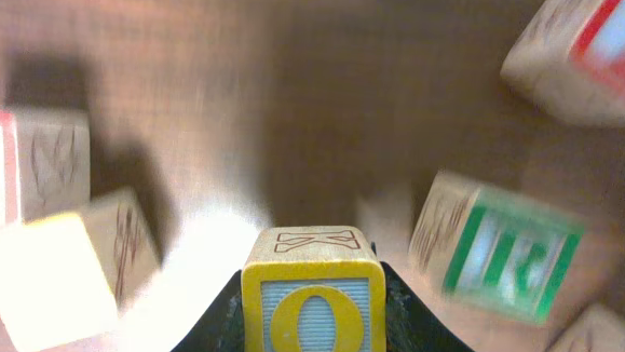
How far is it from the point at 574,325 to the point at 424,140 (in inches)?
3.36

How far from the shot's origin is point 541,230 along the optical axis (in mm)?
90

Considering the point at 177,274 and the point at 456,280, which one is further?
the point at 177,274

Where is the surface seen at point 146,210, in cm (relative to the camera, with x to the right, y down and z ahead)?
(-5.7, 1.2, 11.8)

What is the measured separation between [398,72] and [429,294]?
0.077 metres

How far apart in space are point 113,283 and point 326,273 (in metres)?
0.061

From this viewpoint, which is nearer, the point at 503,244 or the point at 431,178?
the point at 503,244

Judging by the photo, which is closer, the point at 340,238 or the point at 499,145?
the point at 340,238

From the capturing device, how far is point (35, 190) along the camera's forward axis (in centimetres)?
9.2

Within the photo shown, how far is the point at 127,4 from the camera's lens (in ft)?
0.351

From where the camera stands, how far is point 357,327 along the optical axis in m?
0.075

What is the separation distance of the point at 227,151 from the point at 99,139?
0.140 ft

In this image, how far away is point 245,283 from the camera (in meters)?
0.075

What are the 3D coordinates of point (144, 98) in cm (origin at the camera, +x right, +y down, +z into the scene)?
(-5.5, -2.5, 11.2)

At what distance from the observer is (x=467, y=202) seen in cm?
9.1

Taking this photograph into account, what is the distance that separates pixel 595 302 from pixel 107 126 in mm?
179

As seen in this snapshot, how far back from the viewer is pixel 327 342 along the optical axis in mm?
75

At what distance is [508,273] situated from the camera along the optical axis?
0.299 ft

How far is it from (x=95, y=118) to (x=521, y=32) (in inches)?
5.51

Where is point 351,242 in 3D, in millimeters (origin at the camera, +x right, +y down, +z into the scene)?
(10, 17, 89)

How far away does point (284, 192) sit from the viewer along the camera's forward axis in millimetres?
118
